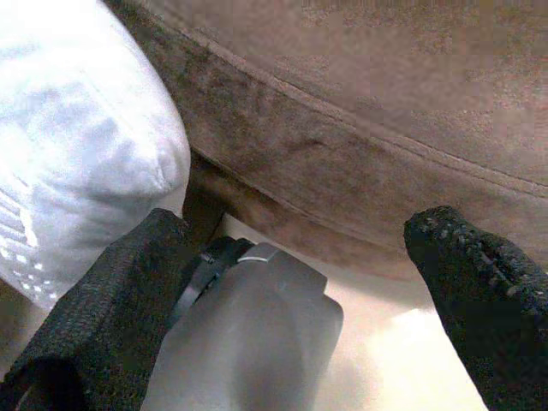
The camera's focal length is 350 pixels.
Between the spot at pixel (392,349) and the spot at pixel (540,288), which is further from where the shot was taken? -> the spot at pixel (392,349)
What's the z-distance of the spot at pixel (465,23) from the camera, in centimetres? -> 18.6 centimetres
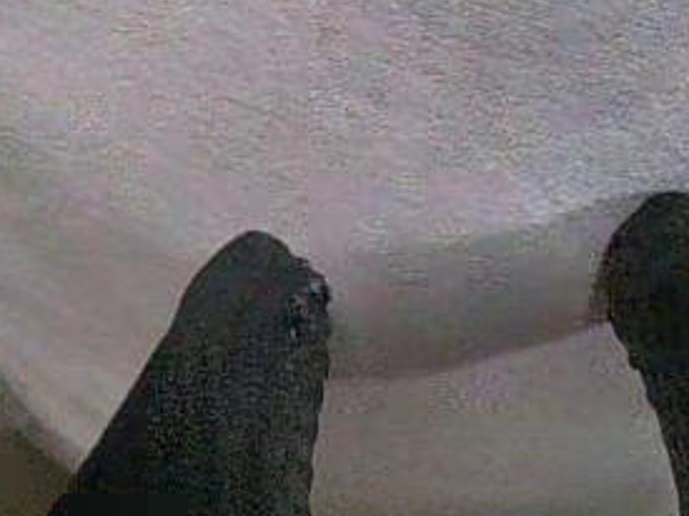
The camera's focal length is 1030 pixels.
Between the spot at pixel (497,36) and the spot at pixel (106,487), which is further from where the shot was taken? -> the spot at pixel (497,36)
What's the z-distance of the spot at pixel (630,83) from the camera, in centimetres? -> 9.1 centimetres
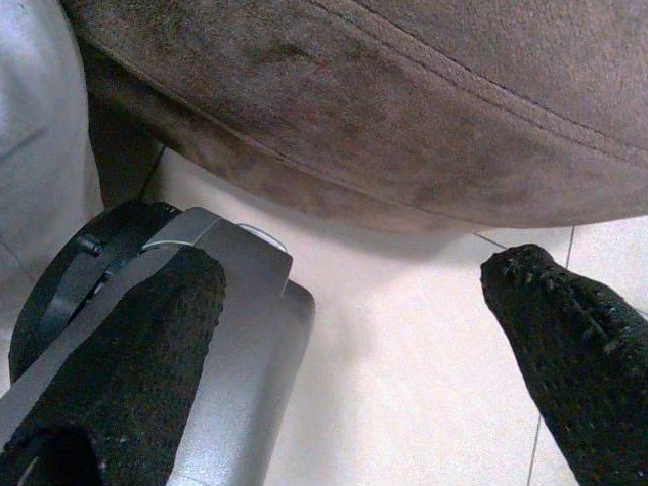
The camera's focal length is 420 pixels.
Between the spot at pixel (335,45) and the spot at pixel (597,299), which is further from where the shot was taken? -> the spot at pixel (335,45)
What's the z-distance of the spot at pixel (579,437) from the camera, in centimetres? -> 7.0 centimetres
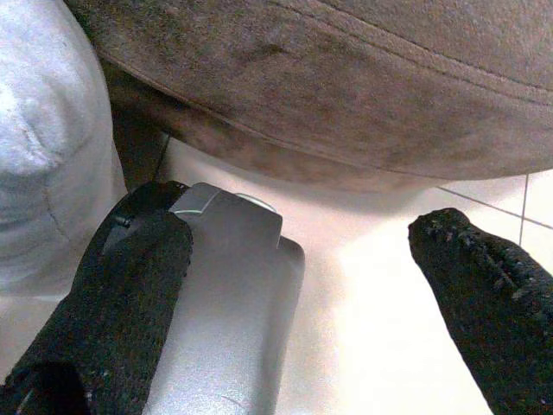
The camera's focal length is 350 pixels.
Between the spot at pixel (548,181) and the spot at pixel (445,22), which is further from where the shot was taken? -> the spot at pixel (548,181)
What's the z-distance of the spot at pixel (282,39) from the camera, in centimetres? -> 17.2 centimetres
